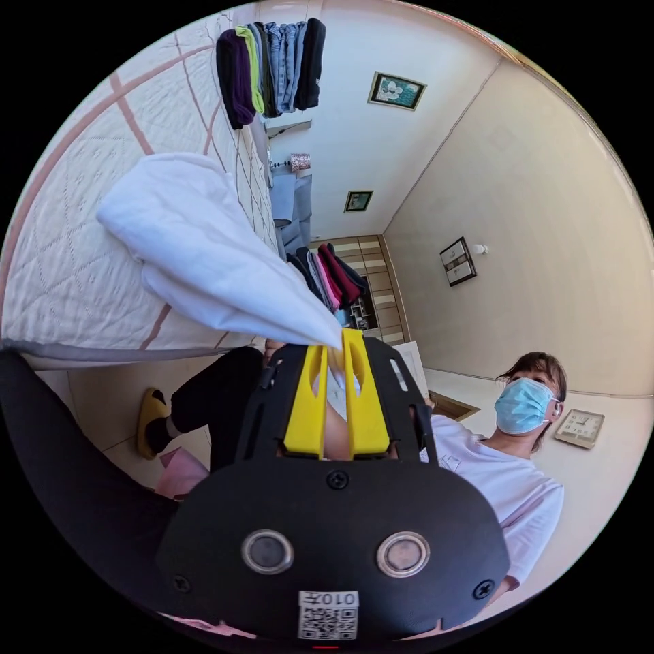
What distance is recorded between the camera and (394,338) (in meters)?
4.14

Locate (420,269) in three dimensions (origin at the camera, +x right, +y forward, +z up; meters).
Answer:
(1.698, 3.211, 1.191)

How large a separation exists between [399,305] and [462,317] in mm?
1804

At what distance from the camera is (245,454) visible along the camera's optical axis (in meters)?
0.06

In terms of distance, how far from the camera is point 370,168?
219.7 centimetres

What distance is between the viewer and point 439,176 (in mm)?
1978

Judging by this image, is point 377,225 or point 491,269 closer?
point 491,269

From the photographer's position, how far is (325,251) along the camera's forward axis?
0.89 m

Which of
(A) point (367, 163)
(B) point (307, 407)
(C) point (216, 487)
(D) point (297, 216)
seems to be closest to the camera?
(C) point (216, 487)

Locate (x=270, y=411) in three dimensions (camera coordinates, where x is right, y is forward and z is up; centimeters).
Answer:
(-2.4, 7.2, -3.2)

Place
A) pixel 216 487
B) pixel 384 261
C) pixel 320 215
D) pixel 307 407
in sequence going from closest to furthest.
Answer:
1. pixel 216 487
2. pixel 307 407
3. pixel 320 215
4. pixel 384 261

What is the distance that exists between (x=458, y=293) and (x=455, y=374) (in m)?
1.33

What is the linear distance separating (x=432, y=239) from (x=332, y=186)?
1.84m

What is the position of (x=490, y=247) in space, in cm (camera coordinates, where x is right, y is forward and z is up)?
(192.6, 164.7, 102.3)

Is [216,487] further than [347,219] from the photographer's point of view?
No

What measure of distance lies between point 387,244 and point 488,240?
109.00 inches

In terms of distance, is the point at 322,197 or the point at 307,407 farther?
the point at 322,197

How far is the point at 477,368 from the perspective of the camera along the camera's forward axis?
7.324ft

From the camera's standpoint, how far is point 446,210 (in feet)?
7.05

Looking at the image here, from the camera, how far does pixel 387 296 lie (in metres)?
4.20

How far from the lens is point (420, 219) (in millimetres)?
2790

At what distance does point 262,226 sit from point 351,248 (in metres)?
3.97

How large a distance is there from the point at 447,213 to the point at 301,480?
3275mm
